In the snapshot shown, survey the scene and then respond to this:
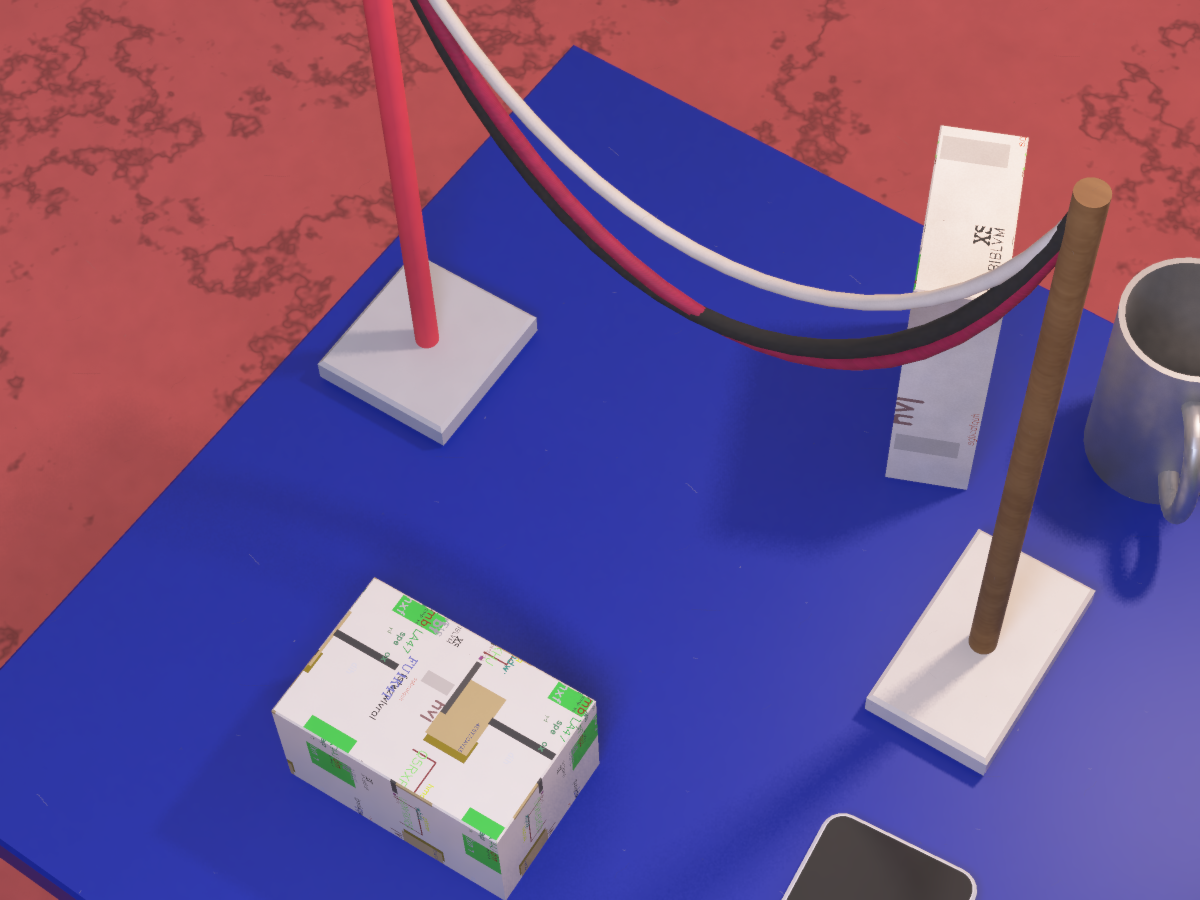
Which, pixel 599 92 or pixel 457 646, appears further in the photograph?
pixel 599 92

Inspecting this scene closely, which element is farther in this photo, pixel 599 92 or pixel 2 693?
pixel 599 92

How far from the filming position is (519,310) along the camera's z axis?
1199 mm

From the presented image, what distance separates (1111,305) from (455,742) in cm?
107.3

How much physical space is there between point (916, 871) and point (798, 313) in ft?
1.01

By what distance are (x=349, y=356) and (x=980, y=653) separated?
0.34 m

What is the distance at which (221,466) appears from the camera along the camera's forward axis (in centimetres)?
117.1

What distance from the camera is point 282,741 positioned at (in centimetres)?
105.3

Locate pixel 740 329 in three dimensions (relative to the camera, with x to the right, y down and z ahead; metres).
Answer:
(0.060, -0.051, 1.009)

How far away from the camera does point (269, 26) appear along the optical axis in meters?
2.13

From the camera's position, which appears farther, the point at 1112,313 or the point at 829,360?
the point at 1112,313

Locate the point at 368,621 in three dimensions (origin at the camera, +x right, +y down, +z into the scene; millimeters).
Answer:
(-102, 76, 1049)

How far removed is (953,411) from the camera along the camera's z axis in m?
1.10

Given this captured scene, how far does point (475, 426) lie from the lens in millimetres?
1180

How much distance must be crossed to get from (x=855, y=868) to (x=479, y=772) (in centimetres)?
17.3

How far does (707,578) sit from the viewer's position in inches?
44.55

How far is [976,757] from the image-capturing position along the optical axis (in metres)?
1.06
